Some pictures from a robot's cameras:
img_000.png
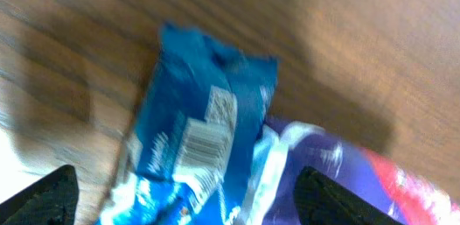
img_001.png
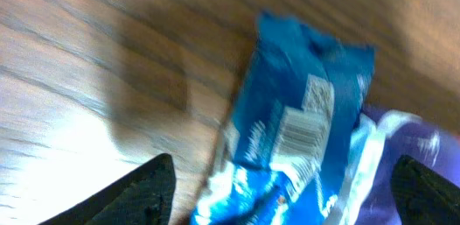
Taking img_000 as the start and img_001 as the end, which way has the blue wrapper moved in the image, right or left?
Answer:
right
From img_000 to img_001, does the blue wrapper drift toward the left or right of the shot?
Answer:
right
